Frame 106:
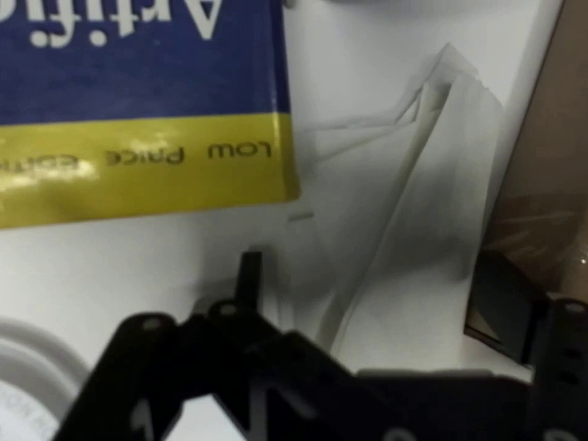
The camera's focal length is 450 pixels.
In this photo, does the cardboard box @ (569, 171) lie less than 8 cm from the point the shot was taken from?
no
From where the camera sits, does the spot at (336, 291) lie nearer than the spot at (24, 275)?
no
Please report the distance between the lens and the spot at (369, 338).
Close to 18 cm.
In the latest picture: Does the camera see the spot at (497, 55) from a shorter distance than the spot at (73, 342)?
no
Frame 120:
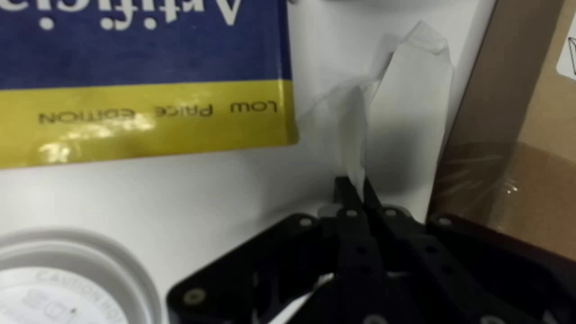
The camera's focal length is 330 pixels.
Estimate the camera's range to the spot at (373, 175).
Around 17 cm.
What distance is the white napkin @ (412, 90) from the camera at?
I'd estimate 16 cm.
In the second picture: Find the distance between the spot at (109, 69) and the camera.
Somewhere near 10 cm.
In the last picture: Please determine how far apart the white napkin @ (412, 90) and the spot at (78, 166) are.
They're about 16 cm apart.
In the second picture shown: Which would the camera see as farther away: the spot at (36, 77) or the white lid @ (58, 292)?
the white lid @ (58, 292)
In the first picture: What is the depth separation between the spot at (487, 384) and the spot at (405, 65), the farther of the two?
Approximately 8 cm.
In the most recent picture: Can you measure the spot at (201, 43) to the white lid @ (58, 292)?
Roughly 11 cm.
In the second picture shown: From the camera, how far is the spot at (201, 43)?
Its depth is about 11 cm.
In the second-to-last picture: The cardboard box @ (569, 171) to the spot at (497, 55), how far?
About 5 cm.
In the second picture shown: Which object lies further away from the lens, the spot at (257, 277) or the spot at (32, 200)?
I think the spot at (32, 200).
